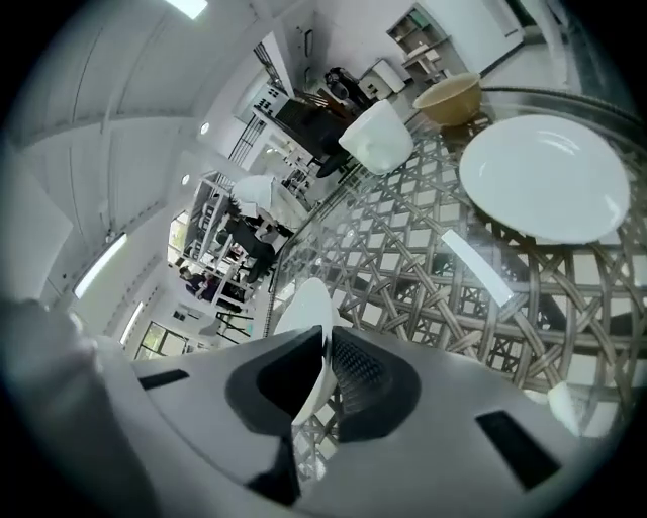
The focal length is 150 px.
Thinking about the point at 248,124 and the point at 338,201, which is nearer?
the point at 338,201

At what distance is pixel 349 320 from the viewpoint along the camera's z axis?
0.17m

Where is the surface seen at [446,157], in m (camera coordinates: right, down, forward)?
(0.162, -0.131, 0.157)

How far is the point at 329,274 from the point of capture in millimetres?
238

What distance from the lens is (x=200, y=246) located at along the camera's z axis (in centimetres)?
260.2

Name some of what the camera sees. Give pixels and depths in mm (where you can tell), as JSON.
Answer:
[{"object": "smaller white plate", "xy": [547, 178]}, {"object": "white mug", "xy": [379, 136], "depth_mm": 174}, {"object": "tan bowl", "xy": [450, 98]}]

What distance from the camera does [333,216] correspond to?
32.5cm

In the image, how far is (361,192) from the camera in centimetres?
28.3

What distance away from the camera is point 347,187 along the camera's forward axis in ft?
1.10

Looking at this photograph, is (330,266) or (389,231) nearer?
(389,231)

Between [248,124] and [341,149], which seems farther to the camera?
[248,124]

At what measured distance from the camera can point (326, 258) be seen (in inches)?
10.54

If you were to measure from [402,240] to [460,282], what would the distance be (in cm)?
7.8

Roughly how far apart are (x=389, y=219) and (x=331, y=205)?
0.627 ft

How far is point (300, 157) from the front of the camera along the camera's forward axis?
4.12m

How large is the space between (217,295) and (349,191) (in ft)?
9.56

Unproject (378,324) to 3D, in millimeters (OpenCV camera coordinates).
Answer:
(49, 69, 136)

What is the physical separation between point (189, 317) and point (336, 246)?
21.070ft
